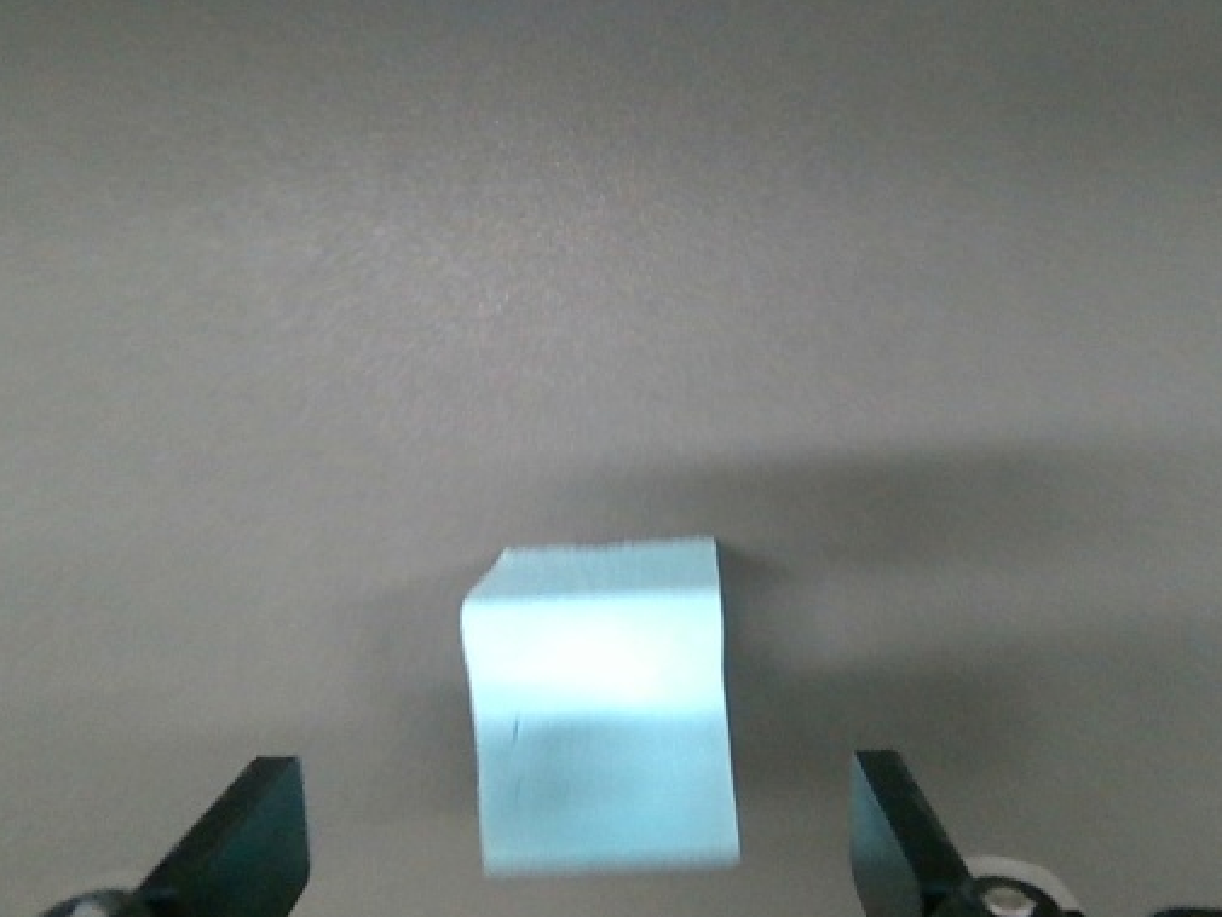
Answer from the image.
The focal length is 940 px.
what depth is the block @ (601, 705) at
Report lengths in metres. 0.203 metres
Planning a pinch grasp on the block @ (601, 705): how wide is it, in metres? 0.056 metres
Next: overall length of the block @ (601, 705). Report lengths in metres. 0.078 metres
